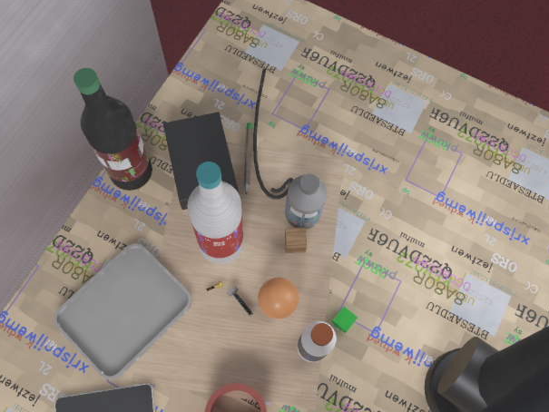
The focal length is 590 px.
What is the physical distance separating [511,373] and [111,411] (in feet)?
1.90

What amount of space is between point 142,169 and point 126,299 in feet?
0.71

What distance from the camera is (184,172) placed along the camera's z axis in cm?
99.5

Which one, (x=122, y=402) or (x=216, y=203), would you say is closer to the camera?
(x=216, y=203)

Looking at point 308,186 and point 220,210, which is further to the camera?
point 308,186

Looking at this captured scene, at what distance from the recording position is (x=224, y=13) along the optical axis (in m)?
1.17

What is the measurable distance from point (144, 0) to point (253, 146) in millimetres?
652

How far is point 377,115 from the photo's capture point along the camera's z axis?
43.20 inches

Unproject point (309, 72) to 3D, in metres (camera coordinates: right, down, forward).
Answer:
(0.068, -0.256, 1.125)

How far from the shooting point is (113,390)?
0.91m

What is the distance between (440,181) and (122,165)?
1.820 feet

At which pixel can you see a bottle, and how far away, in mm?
(316,341), 805 mm

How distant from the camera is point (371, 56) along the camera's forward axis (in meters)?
1.14

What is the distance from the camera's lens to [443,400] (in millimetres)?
892

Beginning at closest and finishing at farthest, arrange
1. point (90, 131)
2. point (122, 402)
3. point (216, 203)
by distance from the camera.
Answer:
point (216, 203) → point (90, 131) → point (122, 402)

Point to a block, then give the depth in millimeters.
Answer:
(344, 319), 946 millimeters

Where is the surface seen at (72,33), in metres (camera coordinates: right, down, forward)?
(-0.436, -0.373, 1.262)

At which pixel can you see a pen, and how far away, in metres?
(248, 156), 1.047 metres

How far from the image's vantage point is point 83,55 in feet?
4.41

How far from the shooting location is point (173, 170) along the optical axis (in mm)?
996
